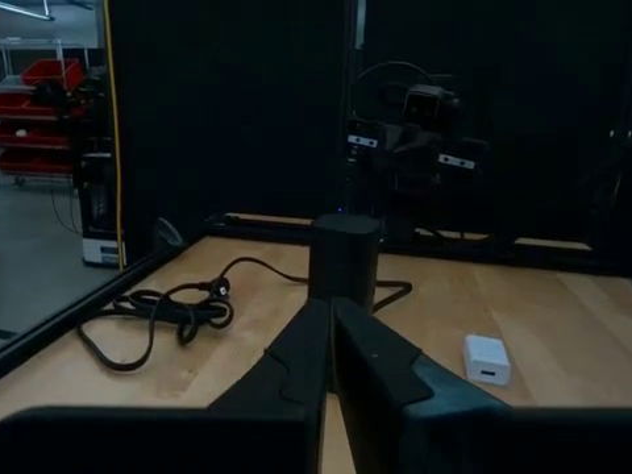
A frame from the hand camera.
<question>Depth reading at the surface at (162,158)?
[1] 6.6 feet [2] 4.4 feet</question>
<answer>2</answer>
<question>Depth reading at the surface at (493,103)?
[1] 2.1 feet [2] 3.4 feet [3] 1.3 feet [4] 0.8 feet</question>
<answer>2</answer>
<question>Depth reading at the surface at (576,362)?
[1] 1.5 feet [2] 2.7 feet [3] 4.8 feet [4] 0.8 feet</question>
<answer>1</answer>
